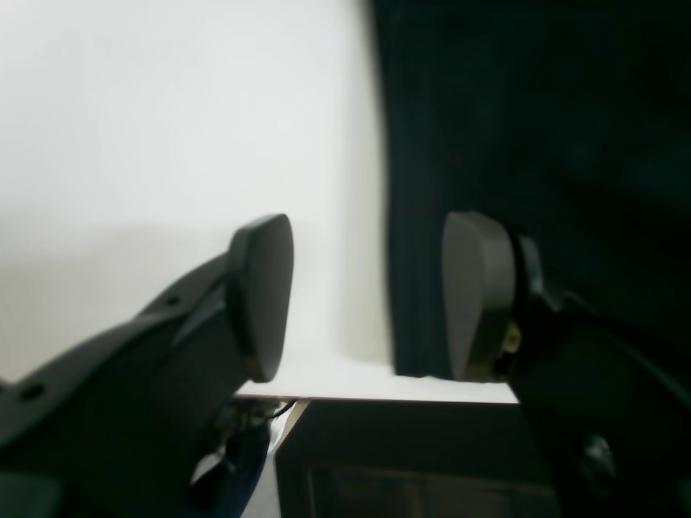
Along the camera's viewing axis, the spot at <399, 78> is 0.161 metres out.
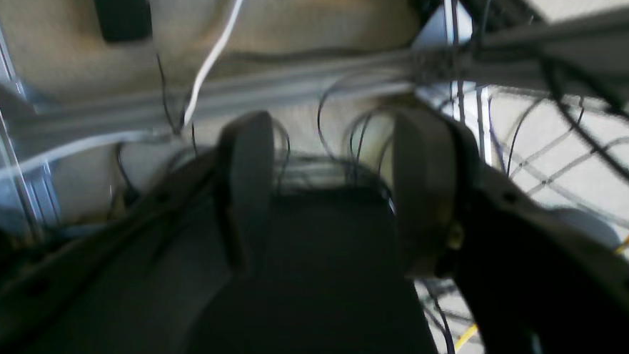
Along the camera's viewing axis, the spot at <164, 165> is 0.772 metres out.
